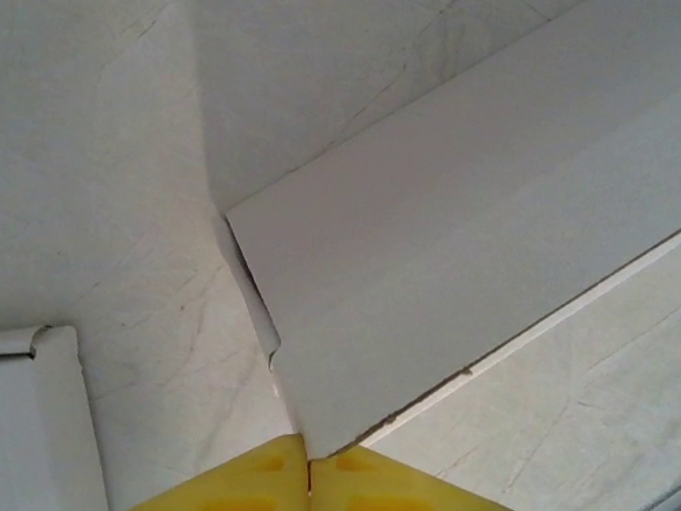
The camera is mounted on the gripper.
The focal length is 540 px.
- Distance (the surface at [252, 358], the surface at [103, 162]) (cm): 10.2
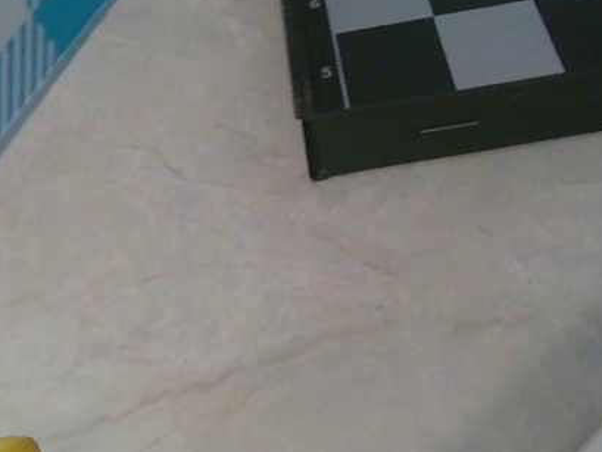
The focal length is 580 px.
- Distance (the surface at [225, 253], the surface at [439, 31]) (cm): 12.1
